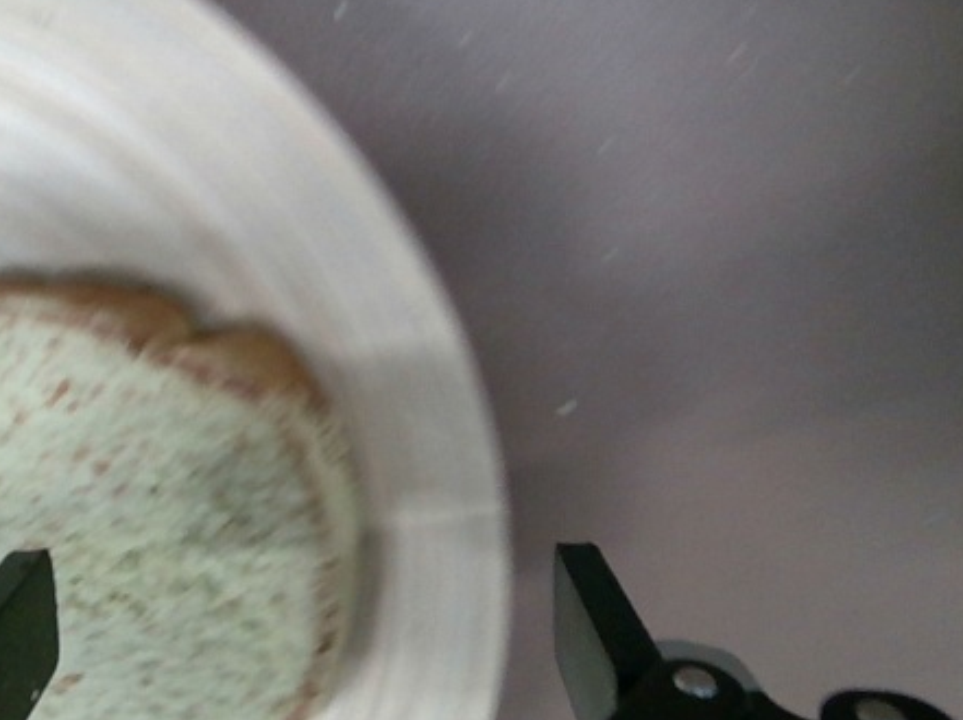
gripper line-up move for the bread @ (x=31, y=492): 56 mm left / 10 mm up
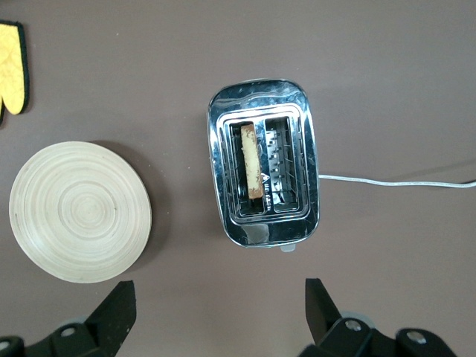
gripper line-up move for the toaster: 42 mm right / 142 mm up
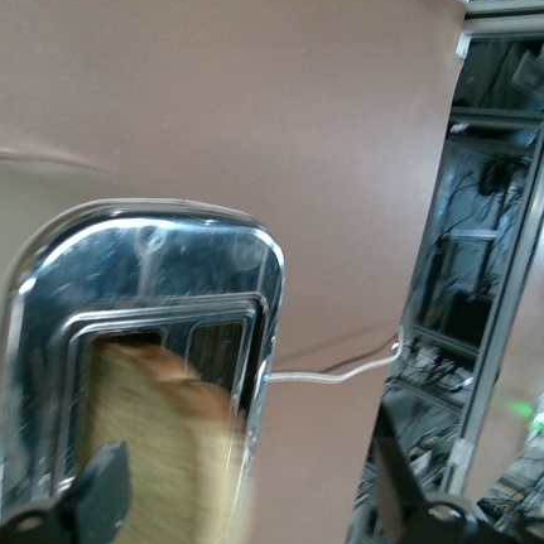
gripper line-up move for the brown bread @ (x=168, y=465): 36 mm left / 21 mm down
